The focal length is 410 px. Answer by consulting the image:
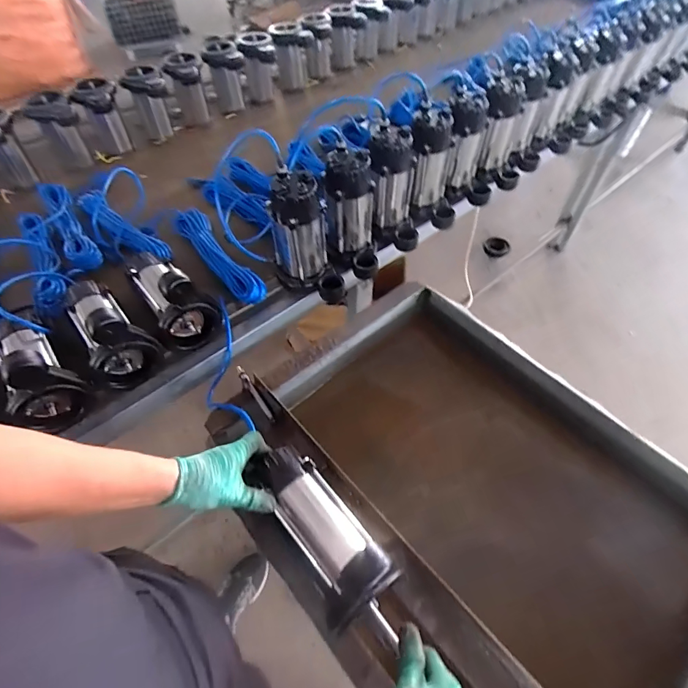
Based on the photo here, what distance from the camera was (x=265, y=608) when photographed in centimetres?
127.7

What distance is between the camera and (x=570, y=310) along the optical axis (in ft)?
6.720

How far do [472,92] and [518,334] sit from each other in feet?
3.855

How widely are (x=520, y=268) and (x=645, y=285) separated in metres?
0.728

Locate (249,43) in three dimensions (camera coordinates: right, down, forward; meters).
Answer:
(-0.310, -0.985, 1.361)

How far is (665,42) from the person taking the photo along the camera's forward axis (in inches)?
56.48

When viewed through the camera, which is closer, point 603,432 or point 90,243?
point 603,432

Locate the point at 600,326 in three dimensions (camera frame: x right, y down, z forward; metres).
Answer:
(1.258, -0.085, 2.032)

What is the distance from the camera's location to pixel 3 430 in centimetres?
40.9

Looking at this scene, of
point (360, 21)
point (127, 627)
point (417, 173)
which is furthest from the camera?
point (360, 21)

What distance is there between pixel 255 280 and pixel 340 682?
44.59 inches

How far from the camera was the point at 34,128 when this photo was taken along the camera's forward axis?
3.902 ft

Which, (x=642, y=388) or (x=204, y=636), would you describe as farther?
(x=642, y=388)

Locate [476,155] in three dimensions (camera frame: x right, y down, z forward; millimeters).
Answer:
(346, -493, 1082)

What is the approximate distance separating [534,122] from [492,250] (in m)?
1.014

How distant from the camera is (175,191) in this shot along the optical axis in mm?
1201

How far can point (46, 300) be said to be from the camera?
0.835m

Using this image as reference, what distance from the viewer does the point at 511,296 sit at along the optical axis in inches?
77.43

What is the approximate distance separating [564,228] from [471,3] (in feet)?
3.770

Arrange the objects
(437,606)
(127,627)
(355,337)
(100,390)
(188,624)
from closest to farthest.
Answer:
1. (127,627)
2. (188,624)
3. (437,606)
4. (100,390)
5. (355,337)

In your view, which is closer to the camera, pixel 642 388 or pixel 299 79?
pixel 299 79

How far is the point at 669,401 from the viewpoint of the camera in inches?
71.97

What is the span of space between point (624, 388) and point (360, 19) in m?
1.887
